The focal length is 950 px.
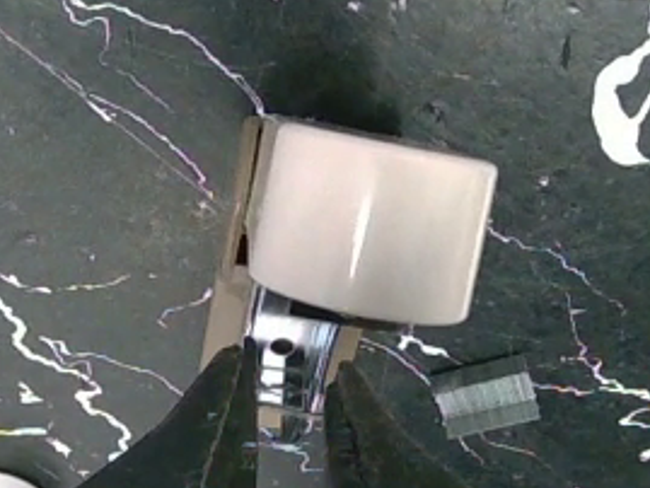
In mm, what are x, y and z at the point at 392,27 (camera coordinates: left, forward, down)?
(-10, 146, -33)

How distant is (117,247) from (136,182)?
0.014 m

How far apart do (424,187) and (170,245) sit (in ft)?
0.208

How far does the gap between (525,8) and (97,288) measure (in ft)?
0.294

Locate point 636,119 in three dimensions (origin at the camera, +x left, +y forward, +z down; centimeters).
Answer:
(-5.0, 15.5, -2.0)

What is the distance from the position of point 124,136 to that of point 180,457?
7.3cm

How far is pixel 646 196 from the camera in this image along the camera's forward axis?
163 millimetres

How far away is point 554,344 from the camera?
0.182 metres

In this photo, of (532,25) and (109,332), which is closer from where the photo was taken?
(532,25)

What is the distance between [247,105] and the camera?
0.502 feet

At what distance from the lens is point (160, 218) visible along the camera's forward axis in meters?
0.165

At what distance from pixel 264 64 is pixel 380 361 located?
0.214 feet

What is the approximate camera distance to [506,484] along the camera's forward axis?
0.669 ft

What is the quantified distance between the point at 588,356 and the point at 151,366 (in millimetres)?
85

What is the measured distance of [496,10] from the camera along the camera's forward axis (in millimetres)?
144

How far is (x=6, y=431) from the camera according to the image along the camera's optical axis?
0.640ft

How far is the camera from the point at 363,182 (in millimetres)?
119

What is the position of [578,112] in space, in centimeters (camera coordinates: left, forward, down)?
(-4.1, 15.4, -2.1)

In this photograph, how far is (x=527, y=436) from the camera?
196 mm
